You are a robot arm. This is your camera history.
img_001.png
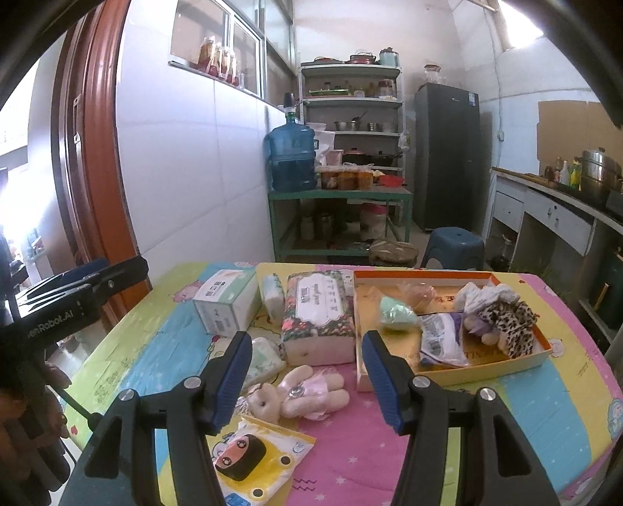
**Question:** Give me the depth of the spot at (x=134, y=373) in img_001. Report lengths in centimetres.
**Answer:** 25.6 centimetres.

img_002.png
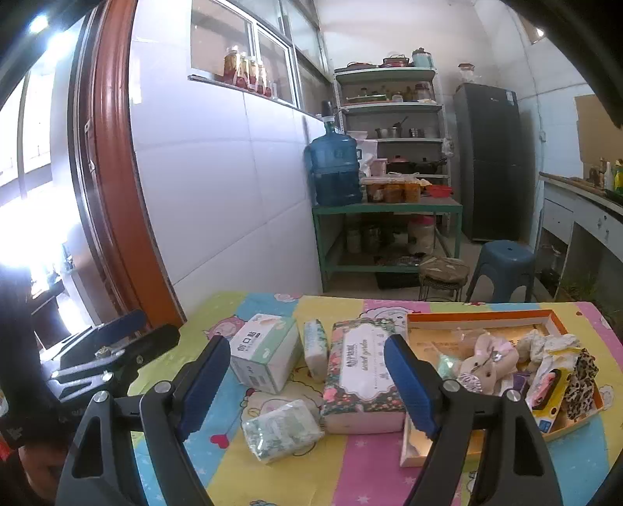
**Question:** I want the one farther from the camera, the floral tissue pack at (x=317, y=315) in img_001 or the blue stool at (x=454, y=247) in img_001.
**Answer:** The blue stool.

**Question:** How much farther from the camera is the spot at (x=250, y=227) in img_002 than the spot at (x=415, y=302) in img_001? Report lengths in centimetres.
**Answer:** 41.4 centimetres.

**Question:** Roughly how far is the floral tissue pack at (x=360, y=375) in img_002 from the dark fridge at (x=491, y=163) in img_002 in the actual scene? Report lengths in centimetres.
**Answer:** 222.8 centimetres.

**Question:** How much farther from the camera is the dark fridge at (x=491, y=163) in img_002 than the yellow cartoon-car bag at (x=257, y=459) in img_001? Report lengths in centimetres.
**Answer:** 130.4 centimetres.

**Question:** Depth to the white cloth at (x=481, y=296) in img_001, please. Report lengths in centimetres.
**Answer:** 26.3 centimetres.

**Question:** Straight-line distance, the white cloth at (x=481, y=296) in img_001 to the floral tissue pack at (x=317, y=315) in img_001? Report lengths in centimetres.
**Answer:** 22.6 centimetres.

